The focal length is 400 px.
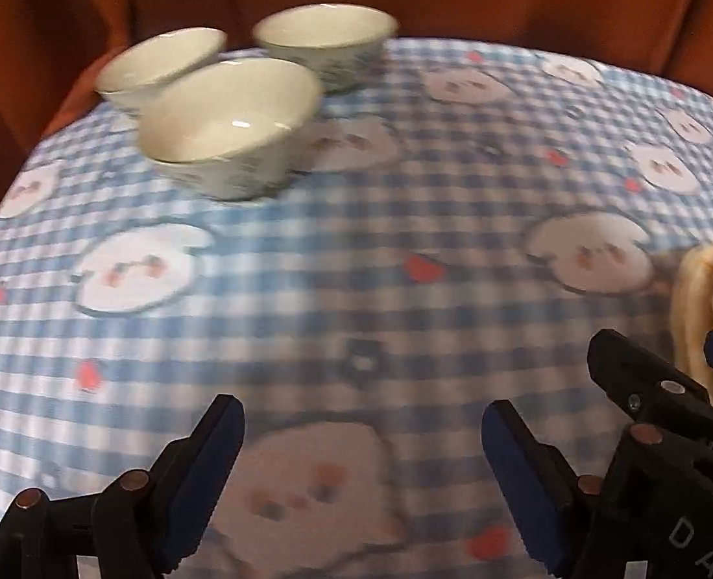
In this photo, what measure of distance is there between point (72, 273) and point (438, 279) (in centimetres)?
26.9

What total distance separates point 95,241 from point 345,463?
25.1 cm

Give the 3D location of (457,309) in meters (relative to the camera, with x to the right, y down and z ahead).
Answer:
(0.060, 0.012, 0.232)

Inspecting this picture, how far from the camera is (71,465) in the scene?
0.179 meters

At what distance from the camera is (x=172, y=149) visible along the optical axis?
0.250 m

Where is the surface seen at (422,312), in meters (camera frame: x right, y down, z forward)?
(0.039, 0.014, 0.231)

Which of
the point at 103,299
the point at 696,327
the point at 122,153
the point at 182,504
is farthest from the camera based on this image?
the point at 122,153

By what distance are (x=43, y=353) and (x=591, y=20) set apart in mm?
685

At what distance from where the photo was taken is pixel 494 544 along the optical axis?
16.2cm

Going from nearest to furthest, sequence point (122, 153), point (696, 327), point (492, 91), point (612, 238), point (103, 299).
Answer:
point (696, 327), point (103, 299), point (612, 238), point (122, 153), point (492, 91)

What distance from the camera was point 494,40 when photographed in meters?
0.424

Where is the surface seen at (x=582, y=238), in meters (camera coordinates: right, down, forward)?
(0.168, -0.039, 0.262)

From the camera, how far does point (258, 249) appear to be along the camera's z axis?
0.843 ft

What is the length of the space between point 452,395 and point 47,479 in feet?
0.836

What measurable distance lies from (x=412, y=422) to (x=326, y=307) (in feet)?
0.271

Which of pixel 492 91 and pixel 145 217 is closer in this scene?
pixel 145 217

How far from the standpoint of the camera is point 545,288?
9.40 inches

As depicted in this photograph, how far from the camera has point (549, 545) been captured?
63mm

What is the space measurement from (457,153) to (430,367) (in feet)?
0.611

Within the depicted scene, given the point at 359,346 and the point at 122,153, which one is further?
the point at 122,153

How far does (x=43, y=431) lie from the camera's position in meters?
0.188

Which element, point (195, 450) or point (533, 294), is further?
point (533, 294)

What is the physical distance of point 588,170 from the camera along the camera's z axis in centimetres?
30.4
